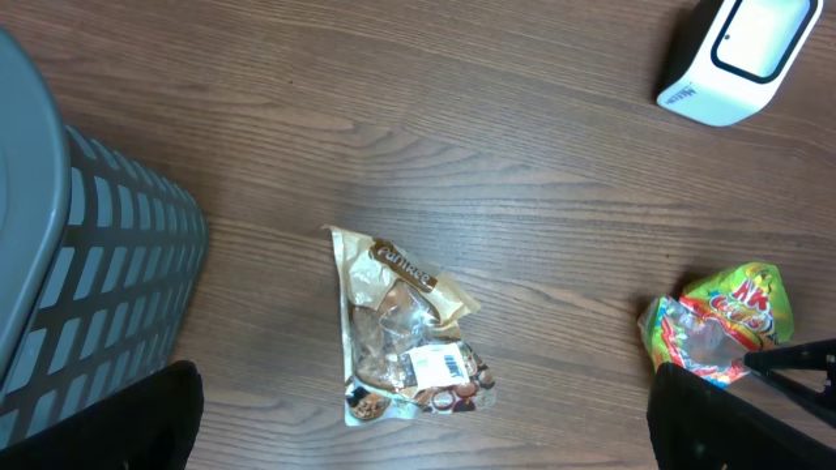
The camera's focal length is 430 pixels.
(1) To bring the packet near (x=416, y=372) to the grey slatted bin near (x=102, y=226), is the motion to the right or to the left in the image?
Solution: left
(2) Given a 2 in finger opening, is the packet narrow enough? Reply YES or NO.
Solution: NO.
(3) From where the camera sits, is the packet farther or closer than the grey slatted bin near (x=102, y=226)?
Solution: farther
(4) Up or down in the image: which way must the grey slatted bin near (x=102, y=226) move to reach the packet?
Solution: down
